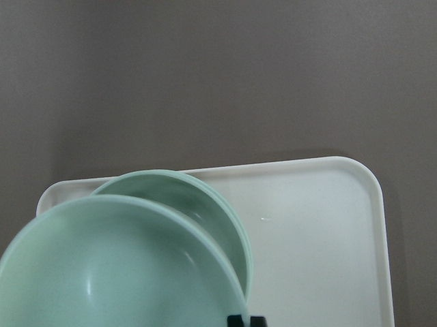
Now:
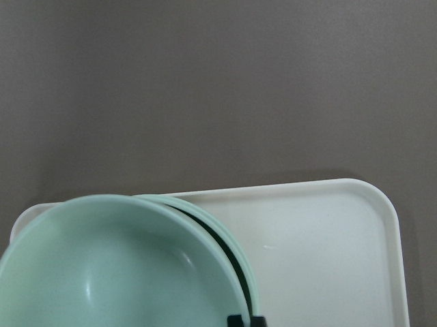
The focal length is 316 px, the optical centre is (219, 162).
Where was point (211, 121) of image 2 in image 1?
[214, 105]
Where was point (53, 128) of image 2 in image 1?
[72, 112]
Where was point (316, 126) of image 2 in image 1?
[309, 109]
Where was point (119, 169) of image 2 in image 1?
[131, 150]
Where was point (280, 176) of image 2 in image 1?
[276, 155]
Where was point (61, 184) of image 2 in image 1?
[79, 163]
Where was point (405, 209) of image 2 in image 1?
[390, 184]
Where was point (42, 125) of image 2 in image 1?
[62, 110]
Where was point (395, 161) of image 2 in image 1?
[381, 141]
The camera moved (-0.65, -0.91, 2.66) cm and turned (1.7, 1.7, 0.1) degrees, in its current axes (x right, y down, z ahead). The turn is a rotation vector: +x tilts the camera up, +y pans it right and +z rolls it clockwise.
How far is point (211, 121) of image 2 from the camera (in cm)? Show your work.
Match in image 1: (214, 105)
Lens distortion: small
Without the rotation = (214, 105) rotated by (-1.7, -1.7, -0.1) degrees = (205, 115)
Disparity in x = 205 − 211 = -6 px, too small to triangulate
Estimated depth ≈ 25.4 cm
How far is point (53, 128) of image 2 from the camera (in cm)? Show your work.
Match in image 1: (72, 112)
Lens distortion: small
Without the rotation = (72, 112) rotated by (-1.7, -1.7, -0.1) degrees = (61, 121)
Disparity in x = 61 − 53 = 8 px, too small to triangulate
Estimated depth ≈ 27.6 cm
